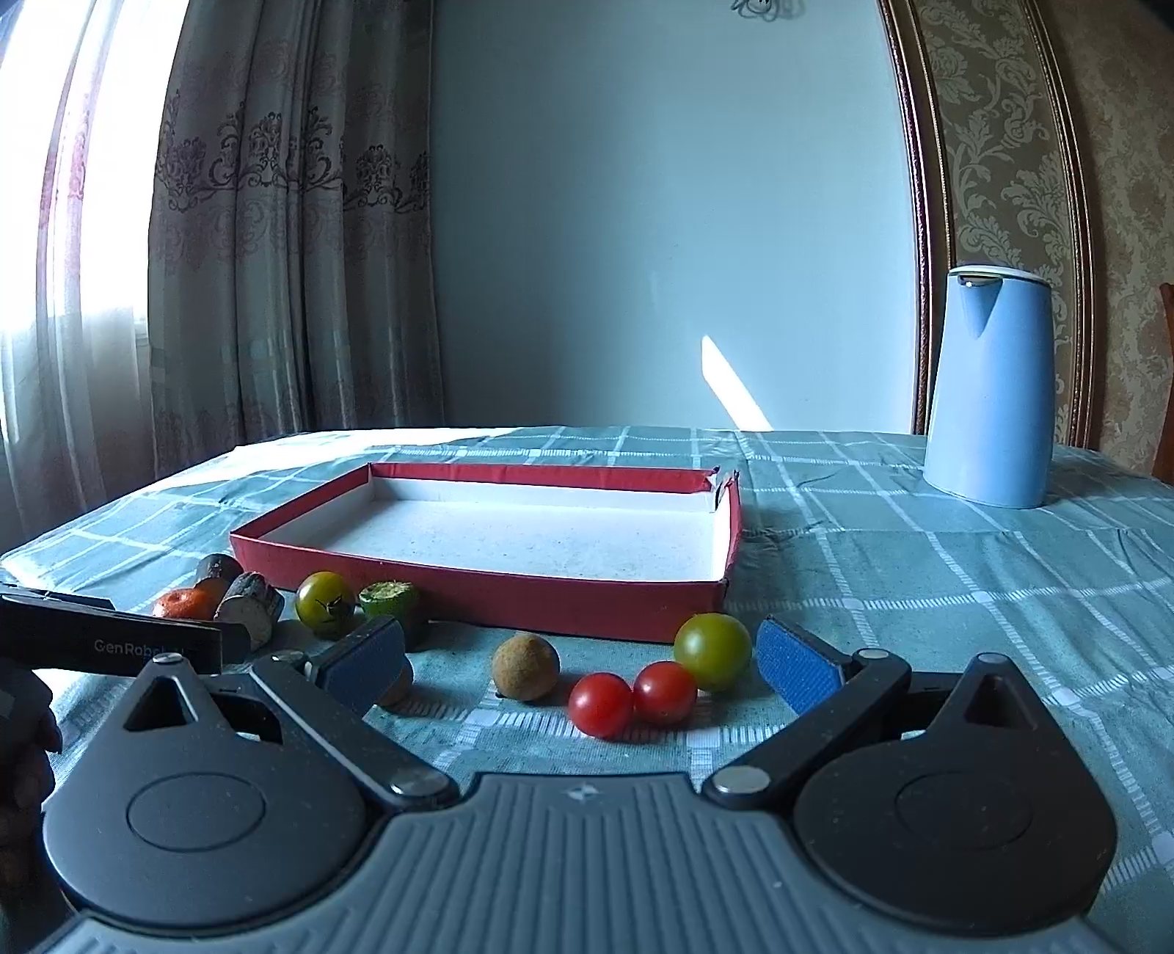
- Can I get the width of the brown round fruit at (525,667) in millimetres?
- Somewhere near 28 mm.
